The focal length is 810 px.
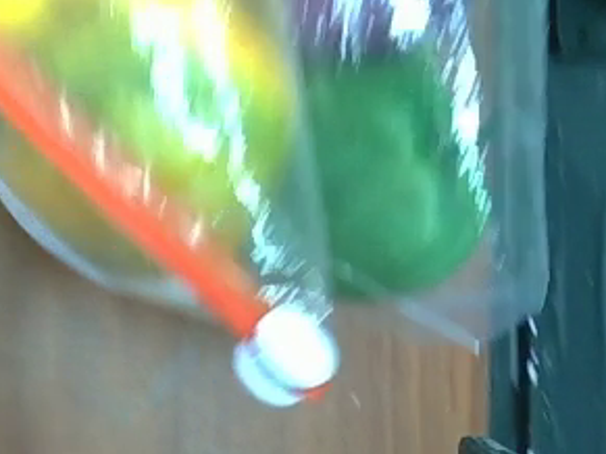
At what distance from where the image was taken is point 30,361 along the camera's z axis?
310mm

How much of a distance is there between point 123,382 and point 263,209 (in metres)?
0.183

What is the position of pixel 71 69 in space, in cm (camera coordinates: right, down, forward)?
(-4.5, -3.0, 15.8)

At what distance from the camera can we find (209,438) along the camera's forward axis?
0.332 metres

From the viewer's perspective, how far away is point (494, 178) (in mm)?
409

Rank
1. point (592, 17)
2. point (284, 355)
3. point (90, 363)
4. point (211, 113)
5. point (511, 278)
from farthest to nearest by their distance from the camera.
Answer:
1. point (592, 17)
2. point (511, 278)
3. point (90, 363)
4. point (211, 113)
5. point (284, 355)

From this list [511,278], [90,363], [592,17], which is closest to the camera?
[90,363]

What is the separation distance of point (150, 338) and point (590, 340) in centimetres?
22.3

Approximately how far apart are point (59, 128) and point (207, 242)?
0.115 ft

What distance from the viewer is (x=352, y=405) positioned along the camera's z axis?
360 mm

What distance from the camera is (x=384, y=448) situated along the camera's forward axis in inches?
14.29

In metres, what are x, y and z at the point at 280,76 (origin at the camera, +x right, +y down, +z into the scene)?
(-0.005, -0.031, 0.175)

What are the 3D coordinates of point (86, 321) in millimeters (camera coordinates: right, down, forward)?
(-87, 38, 320)

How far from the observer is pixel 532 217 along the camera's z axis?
411 millimetres

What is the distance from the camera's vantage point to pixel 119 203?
0.154 metres

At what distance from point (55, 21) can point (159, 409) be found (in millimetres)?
203

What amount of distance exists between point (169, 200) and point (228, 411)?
0.198 m

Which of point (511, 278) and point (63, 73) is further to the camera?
point (511, 278)

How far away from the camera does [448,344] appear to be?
1.259 feet

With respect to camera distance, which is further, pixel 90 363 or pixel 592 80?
pixel 592 80

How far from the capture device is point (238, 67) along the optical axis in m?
0.170

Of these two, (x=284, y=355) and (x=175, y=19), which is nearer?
(x=284, y=355)

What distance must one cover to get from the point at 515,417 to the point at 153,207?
28.9cm
